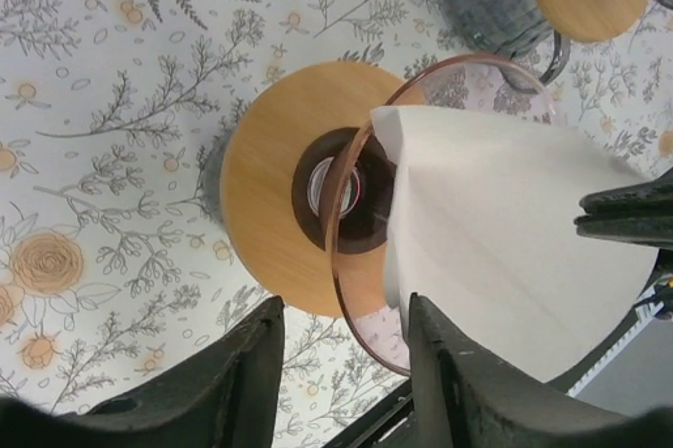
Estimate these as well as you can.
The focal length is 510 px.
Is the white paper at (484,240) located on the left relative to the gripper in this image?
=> No
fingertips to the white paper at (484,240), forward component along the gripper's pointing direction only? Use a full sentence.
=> The white paper at (484,240) lies ahead of the gripper tips, along the gripper axis, by 3.0 cm.
